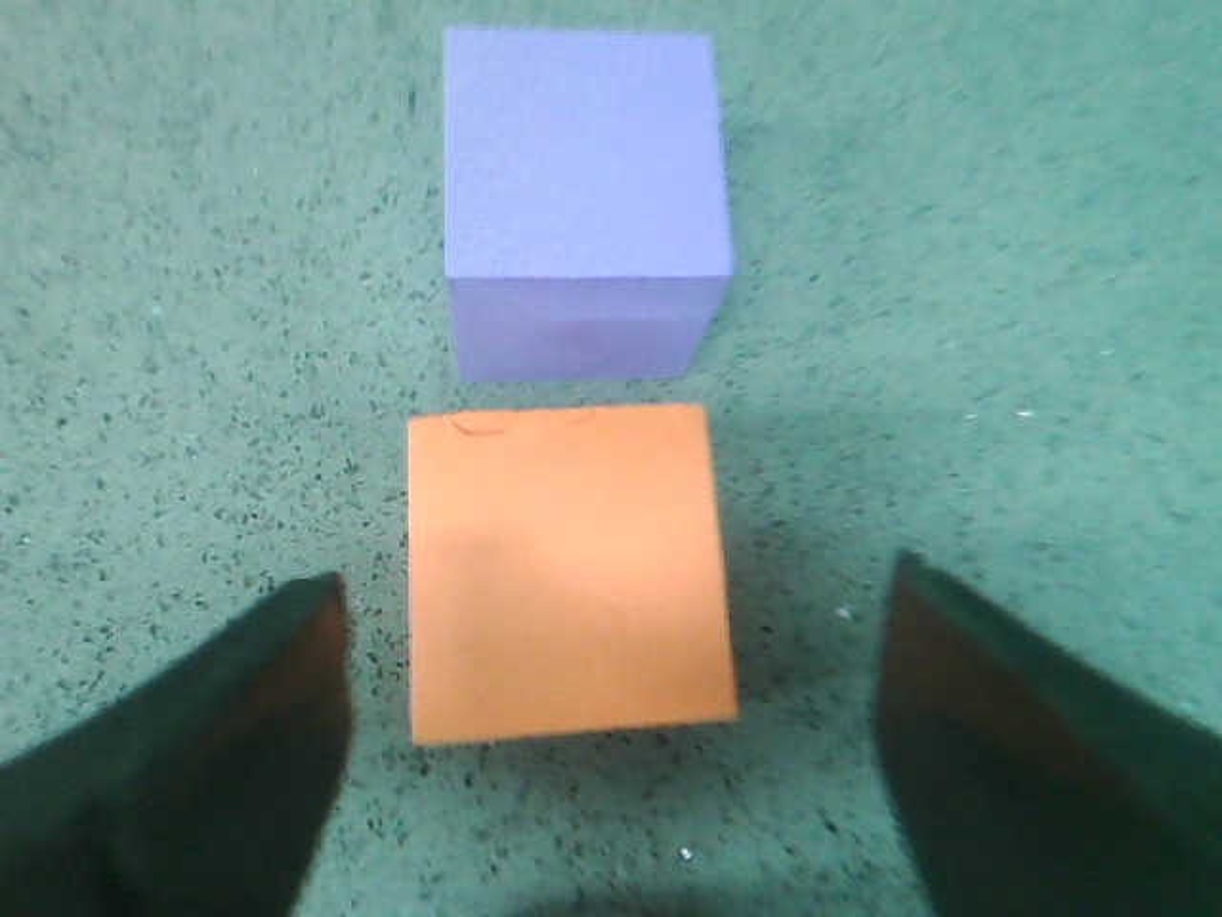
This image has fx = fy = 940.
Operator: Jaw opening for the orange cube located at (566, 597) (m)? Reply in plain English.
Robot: The width of the orange cube located at (566, 597) is 0.057 meters.
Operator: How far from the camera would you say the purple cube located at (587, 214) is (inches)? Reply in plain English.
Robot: The purple cube located at (587, 214) is at a depth of 7.6 inches.
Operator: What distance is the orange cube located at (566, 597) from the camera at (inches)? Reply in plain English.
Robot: The camera is separated from the orange cube located at (566, 597) by 6.7 inches.
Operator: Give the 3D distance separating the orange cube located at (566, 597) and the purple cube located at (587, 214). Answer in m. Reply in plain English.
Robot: Measured in 3D, the distance from the orange cube located at (566, 597) to the purple cube located at (587, 214) is 0.078 meters.
